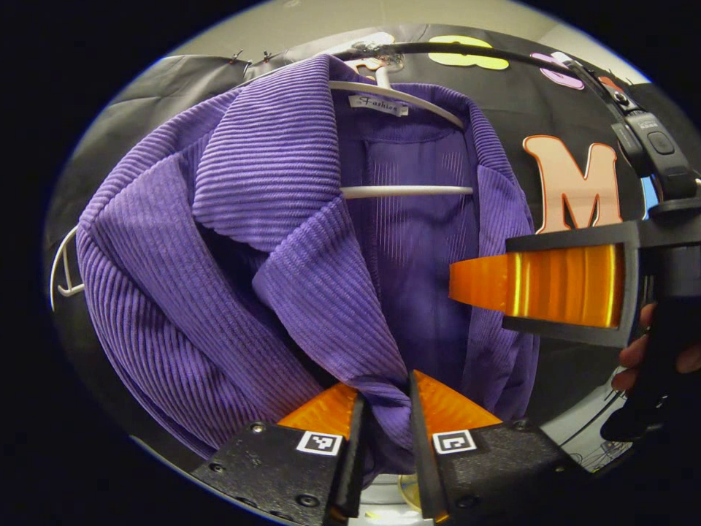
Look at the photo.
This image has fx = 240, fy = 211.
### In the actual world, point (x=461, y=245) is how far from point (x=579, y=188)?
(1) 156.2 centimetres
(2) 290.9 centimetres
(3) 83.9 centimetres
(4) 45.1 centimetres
4

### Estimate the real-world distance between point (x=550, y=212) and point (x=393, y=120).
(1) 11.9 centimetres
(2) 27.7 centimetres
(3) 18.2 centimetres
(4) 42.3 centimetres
4

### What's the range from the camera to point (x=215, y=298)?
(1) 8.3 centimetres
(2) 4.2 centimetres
1

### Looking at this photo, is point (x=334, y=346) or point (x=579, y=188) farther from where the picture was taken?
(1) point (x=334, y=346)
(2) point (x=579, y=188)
2

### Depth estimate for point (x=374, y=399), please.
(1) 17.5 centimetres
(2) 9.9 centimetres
2

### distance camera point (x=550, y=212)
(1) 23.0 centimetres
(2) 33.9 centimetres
2

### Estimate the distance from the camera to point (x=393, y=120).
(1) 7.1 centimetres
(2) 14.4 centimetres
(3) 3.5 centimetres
2

